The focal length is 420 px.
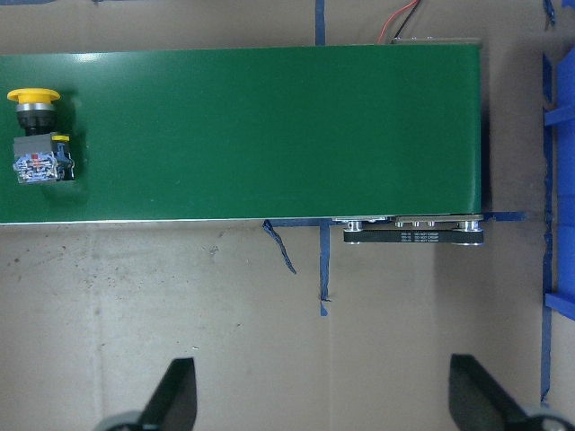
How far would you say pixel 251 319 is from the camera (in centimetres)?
44.9

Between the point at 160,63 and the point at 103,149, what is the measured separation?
9.2 centimetres

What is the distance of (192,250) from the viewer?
446mm

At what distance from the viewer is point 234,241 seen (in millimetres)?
445

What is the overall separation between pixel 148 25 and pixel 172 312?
0.30m

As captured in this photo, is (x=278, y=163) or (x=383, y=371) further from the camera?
(x=383, y=371)

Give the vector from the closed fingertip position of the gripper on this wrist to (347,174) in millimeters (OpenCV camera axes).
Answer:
(40, -94, 211)

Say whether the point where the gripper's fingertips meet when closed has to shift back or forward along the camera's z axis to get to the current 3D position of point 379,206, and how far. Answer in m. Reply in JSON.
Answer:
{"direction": "forward", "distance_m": 0.212}

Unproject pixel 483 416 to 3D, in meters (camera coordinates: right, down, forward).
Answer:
(0.055, 0.057, 0.119)

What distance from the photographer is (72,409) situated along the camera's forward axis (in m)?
0.45

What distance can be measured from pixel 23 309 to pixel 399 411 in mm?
421

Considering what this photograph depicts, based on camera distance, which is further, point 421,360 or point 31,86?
point 421,360

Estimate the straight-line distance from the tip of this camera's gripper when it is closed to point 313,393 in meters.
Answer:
0.32

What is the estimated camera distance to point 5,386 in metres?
0.45

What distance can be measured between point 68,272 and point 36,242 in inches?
1.84

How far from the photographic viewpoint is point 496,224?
0.44 m

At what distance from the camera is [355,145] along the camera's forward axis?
37.1 cm

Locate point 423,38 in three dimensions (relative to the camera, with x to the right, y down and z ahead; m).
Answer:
(0.139, -0.184, 0.433)

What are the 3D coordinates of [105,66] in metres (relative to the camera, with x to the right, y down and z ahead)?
(-0.162, -0.132, 0.369)

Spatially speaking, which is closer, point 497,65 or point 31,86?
point 31,86

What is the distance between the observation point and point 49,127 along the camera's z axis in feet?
1.20

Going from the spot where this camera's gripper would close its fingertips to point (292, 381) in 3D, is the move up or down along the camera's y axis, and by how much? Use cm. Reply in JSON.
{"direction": "down", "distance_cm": 12.2}

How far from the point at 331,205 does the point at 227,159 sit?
0.10m

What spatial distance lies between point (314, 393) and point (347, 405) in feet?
0.13

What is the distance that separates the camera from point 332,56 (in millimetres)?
366
